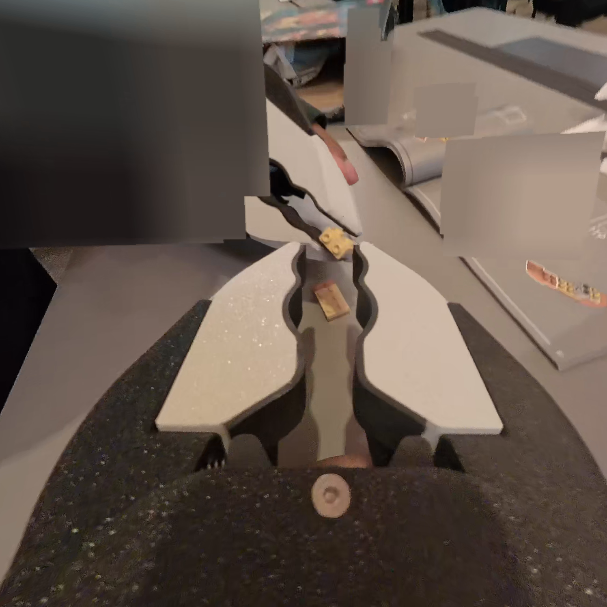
Give the 3D distance separating the tan flat plate @ (330, 300) and the open grey booklet @ (573, 319).
Answer: 5.7in.
Give the 3D distance separating the point at (146, 388) and the point at (477, 25).
Answer: 32.7in.
Give the 3D distance separating the point at (257, 528) and the point at (537, 287).
Answer: 8.6in.
